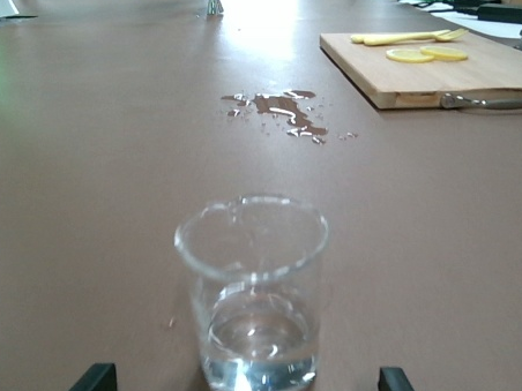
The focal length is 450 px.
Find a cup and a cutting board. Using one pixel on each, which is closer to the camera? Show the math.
Cup: at (251, 250), depth ≈ 23.4 cm
Cutting board: at (498, 72), depth ≈ 48.2 cm
Comparison: 23.4 < 48.2
Closer: cup
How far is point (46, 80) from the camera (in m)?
0.55
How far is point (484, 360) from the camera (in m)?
0.17
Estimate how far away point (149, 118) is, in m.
0.42
